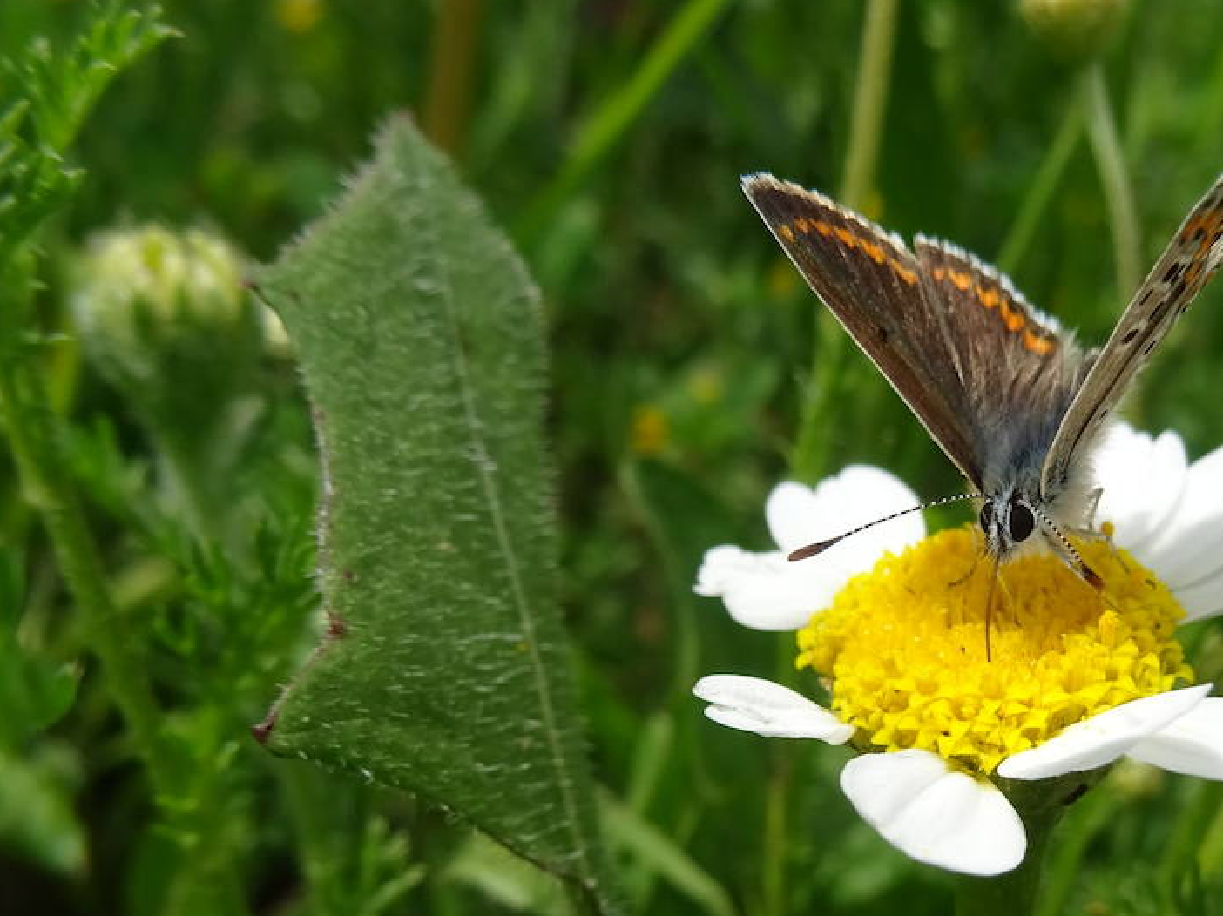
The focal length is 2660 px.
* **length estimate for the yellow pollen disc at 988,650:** 0.015 metres.
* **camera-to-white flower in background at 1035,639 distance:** 0.106 metres.
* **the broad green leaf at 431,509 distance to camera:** 0.109 metres.
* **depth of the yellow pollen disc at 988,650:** 0.106 metres.
